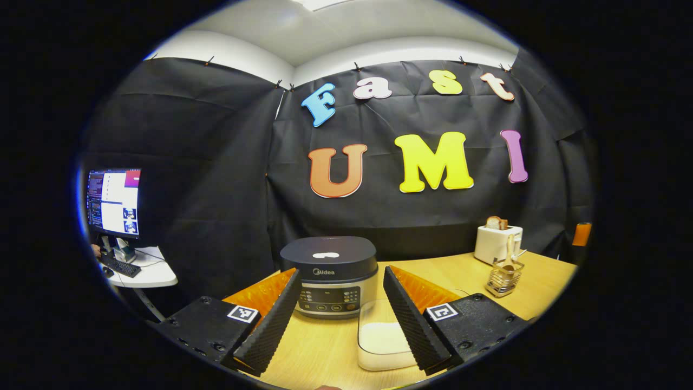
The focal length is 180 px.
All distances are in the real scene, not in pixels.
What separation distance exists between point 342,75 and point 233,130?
795 mm

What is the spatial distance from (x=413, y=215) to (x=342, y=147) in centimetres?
49.3

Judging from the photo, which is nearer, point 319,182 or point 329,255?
point 329,255

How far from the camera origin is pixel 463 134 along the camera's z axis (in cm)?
57.9

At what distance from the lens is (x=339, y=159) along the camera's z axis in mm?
803

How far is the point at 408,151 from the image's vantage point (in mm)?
686

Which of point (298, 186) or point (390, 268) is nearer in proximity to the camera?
point (390, 268)

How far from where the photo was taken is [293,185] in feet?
2.769

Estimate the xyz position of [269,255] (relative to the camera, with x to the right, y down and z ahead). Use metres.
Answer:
(-0.424, 0.366, 0.831)

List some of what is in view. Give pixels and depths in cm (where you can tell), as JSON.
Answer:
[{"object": "white toaster", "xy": [497, 242]}, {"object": "wire chopstick holder", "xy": [504, 277]}, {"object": "dark-lidded rice cooker", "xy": [328, 277], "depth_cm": 25.6}, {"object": "white button", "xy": [325, 254]}, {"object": "monitor", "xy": [114, 201]}, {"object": "wooden table", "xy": [319, 346]}]

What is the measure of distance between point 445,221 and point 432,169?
0.828ft

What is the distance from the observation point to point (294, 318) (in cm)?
27.3

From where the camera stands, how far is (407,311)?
77mm

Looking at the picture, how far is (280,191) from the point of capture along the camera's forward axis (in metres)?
0.860

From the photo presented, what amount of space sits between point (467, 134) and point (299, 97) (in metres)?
1.067

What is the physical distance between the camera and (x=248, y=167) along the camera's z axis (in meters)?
0.817

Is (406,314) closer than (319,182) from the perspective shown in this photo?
Yes

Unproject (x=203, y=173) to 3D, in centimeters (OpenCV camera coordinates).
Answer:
(-70.0, -13.3, 62.1)
